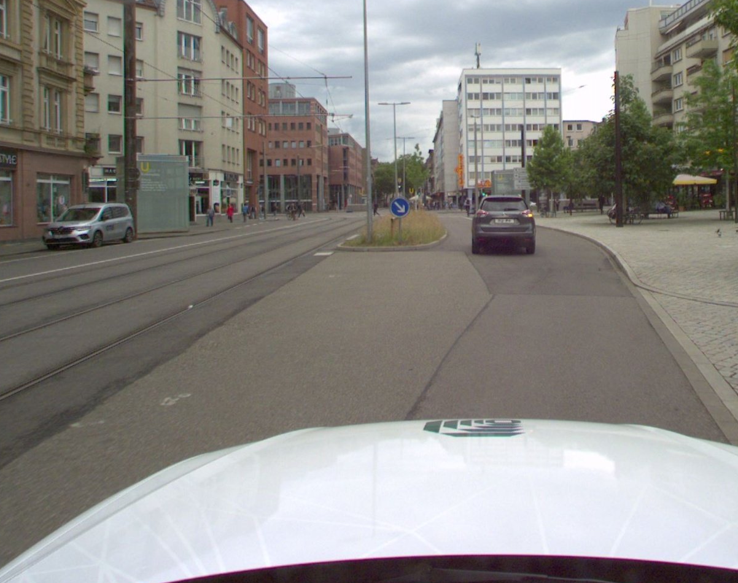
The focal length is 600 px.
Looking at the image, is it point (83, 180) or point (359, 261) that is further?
point (83, 180)

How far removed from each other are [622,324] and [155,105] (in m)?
48.2

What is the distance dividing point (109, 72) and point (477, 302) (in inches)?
1818

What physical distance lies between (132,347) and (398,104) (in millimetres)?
38209

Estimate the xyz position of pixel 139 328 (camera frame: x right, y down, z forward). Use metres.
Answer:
(-2.71, 0.39, 7.96)

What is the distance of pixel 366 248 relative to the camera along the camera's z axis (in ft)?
60.0

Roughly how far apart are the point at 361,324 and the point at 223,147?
2022 inches

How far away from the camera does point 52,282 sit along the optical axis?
1334 centimetres

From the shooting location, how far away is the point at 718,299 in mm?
8192

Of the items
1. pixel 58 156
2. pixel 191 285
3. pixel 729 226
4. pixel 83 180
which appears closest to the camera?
pixel 191 285

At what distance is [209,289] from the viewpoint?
447 inches

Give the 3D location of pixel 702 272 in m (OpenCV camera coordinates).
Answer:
(6.33, -0.29, 10.52)

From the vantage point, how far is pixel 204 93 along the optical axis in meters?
51.5

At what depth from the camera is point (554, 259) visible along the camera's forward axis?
1473 cm

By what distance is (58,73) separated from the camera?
3061 cm

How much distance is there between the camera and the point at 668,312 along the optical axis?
7607mm

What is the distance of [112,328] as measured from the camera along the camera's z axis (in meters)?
8.05

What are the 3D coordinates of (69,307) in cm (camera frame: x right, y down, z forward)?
(-431, 15, 980)

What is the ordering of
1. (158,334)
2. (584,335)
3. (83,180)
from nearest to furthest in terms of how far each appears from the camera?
1. (584,335)
2. (158,334)
3. (83,180)

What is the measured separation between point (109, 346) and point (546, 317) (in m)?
4.94

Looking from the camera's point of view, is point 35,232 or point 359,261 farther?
point 35,232

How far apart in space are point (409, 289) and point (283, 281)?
9.21ft

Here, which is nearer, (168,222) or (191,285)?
(191,285)
